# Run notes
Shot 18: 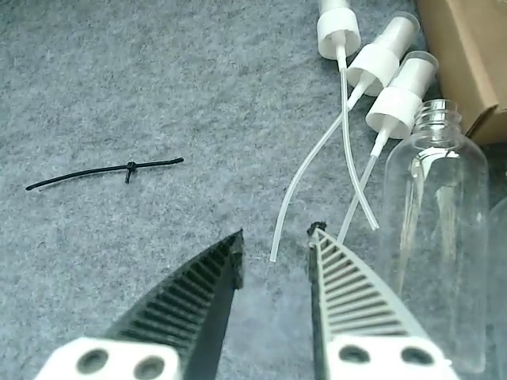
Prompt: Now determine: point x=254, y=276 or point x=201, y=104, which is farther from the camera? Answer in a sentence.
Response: Point x=201, y=104 is farther.

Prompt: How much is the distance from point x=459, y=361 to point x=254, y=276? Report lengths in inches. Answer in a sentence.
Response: I'd say 3.9 inches.

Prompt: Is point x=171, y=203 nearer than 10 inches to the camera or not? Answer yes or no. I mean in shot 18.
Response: Yes

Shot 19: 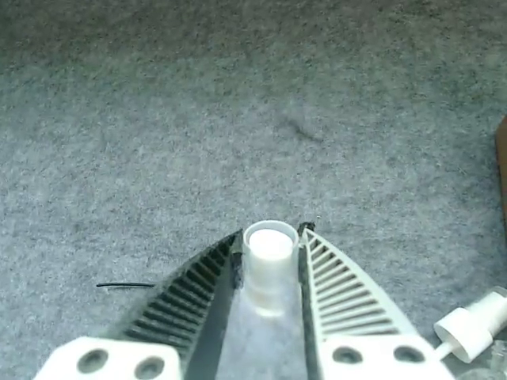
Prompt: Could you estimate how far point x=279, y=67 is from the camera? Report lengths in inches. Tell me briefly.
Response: Looks like 11.5 inches.

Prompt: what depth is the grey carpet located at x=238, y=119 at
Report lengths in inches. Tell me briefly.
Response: Somewhere near 11.1 inches.

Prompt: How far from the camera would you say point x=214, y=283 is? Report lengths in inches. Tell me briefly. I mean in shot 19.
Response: Looks like 4.4 inches.

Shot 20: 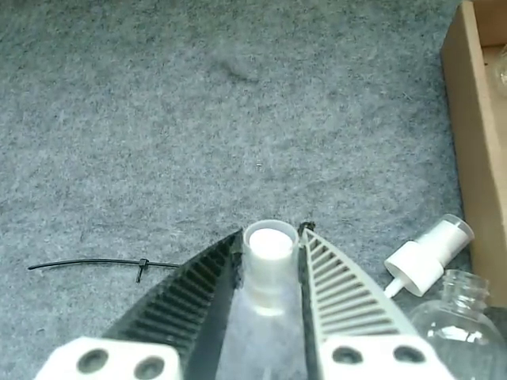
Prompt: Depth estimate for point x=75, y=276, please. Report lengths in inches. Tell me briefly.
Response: Roughly 8.7 inches from the viewpoint.

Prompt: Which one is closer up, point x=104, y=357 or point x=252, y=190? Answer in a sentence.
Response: That would be point x=104, y=357.

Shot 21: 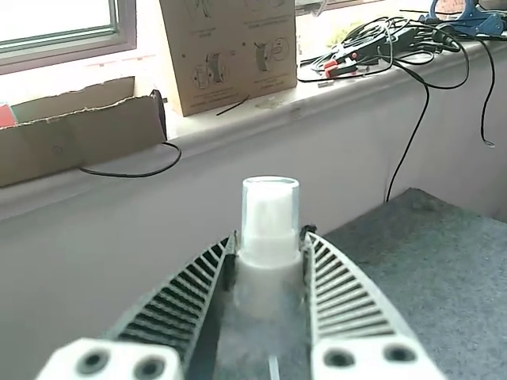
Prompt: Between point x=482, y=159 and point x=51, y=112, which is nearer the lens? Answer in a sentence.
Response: Point x=51, y=112 is in front.

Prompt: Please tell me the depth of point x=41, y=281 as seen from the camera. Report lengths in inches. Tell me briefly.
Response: About 15.6 inches from the camera.

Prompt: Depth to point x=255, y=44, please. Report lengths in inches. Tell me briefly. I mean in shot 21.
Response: Maybe 18.5 inches.

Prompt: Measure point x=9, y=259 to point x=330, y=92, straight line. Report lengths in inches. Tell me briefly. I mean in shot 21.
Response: Looks like 17.1 inches.

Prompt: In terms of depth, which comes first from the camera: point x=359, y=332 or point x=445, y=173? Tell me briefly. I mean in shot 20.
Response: Point x=359, y=332.

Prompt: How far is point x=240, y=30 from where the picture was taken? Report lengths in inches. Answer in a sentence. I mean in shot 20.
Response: It's 9.8 inches away.

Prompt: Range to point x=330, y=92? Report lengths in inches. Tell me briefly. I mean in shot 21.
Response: Somewhere near 19.6 inches.

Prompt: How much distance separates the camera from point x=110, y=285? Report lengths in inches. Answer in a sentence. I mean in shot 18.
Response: The camera is 8.2 inches from point x=110, y=285.

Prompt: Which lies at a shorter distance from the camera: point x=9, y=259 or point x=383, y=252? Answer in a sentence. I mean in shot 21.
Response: Point x=9, y=259 is nearer.

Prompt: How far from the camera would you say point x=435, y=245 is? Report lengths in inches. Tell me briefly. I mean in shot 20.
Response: About 6.9 inches.

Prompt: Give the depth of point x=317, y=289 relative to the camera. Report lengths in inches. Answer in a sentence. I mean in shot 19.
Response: That's 4.1 inches.

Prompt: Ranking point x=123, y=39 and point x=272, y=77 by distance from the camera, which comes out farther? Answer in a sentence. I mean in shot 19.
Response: It would be point x=123, y=39.

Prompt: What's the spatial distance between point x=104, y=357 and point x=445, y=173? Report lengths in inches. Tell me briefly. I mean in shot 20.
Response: Just about 7.6 inches.

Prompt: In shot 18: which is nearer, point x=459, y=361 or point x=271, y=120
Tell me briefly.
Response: point x=459, y=361

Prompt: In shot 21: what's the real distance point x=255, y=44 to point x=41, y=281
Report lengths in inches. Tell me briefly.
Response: 15.1 inches or so.

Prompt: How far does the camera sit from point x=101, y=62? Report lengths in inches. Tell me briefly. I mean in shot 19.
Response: Depth: 13.0 inches.

